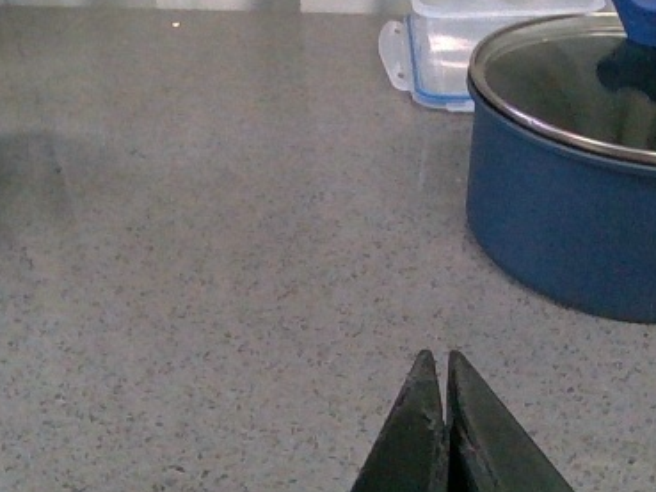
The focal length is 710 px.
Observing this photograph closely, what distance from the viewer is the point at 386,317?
1.061 ft

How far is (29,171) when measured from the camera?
443mm

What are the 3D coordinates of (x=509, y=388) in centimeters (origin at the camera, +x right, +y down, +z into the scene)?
(7.4, 5.7, 28.6)

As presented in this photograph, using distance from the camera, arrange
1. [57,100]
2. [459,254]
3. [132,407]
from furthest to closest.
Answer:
[57,100]
[459,254]
[132,407]

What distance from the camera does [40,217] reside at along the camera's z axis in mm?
399

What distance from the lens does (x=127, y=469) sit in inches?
10.27

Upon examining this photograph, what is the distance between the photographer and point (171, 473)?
0.849 ft

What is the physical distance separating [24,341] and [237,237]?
115mm

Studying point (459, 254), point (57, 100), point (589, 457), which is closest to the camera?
point (589, 457)

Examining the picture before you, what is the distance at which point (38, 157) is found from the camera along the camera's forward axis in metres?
0.46

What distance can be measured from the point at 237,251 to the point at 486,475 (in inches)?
11.86

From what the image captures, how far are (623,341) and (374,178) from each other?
0.580 feet

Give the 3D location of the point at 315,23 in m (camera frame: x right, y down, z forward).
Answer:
(-0.011, -0.211, 0.664)

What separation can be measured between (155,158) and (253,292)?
0.15 meters

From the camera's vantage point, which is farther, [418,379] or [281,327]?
[281,327]

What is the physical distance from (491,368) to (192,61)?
0.41 meters

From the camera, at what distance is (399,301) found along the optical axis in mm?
333

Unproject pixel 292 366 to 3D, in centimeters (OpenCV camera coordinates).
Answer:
(-1.4, 5.0, 30.0)

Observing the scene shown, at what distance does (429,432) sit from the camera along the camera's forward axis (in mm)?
81

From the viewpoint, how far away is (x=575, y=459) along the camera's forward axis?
0.26 metres

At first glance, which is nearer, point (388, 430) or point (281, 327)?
point (388, 430)

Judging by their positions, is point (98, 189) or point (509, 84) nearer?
point (509, 84)

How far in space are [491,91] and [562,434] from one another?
147mm
